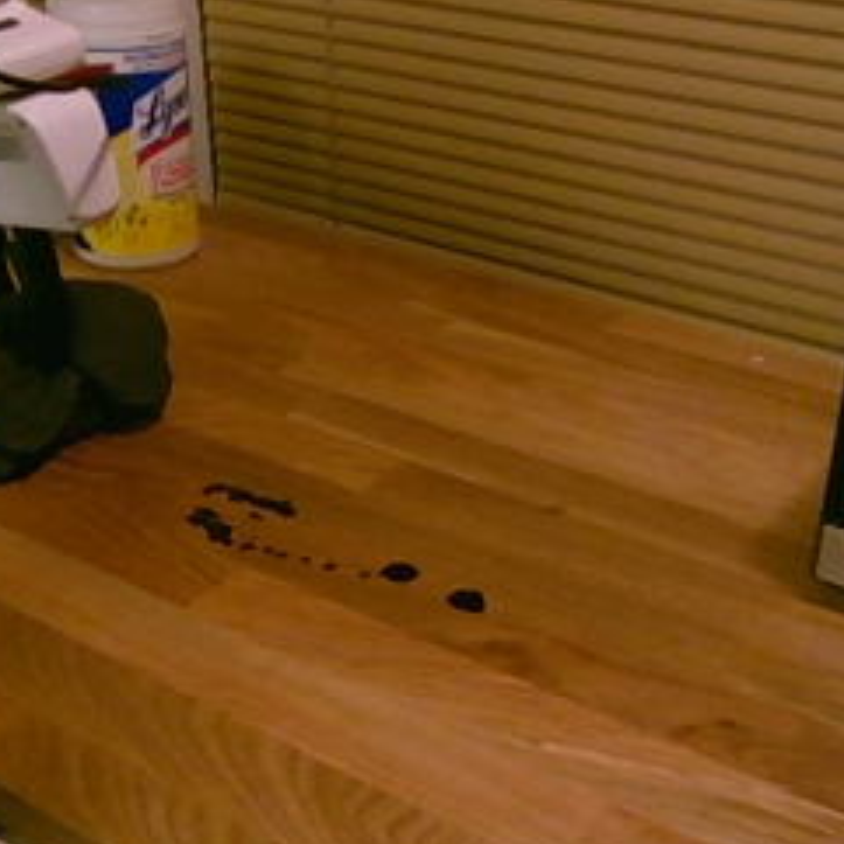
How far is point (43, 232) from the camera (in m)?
0.81
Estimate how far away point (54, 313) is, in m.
0.84
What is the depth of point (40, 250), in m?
0.81
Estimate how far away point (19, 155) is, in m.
0.75
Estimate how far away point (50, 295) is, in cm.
82.9
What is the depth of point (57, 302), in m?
0.84
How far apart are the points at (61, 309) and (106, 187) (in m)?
0.11
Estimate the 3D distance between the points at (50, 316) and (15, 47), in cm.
17.0
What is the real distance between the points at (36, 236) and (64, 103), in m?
0.10
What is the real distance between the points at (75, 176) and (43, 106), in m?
0.04
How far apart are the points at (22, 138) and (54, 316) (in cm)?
12.3
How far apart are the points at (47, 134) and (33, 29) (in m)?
0.06
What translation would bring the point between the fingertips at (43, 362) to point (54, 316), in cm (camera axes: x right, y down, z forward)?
1.4, -2.4, -2.8
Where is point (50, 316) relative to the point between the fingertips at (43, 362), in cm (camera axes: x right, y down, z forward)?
1.2, -2.4, -3.0
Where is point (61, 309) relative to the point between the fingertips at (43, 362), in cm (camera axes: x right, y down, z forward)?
1.7, -2.9, -2.5
